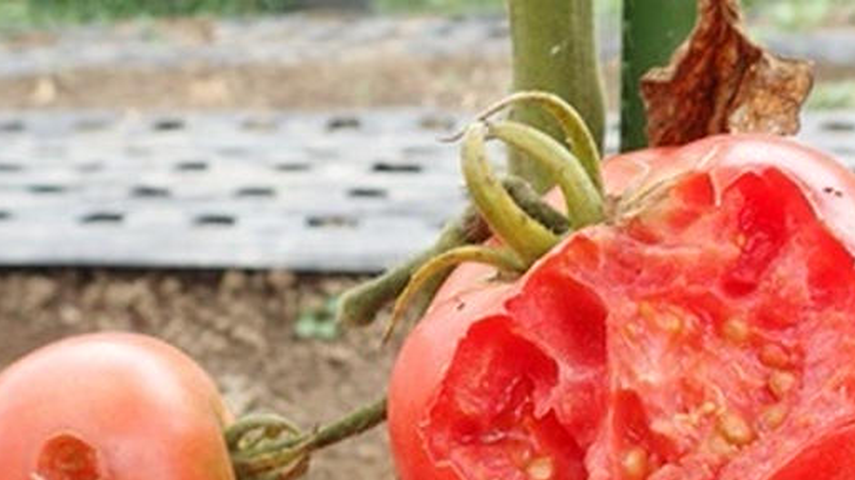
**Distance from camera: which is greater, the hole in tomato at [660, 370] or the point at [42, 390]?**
the point at [42, 390]

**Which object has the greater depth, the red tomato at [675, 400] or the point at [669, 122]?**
the point at [669, 122]

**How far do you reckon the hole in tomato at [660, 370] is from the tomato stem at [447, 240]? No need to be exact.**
approx. 0.05 m

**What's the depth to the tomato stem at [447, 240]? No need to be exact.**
approx. 0.40 m

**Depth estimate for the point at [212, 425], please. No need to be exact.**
approx. 0.44 m

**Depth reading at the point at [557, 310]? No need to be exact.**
approx. 0.37 m

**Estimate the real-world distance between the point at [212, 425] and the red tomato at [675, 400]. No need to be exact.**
approx. 0.10 m

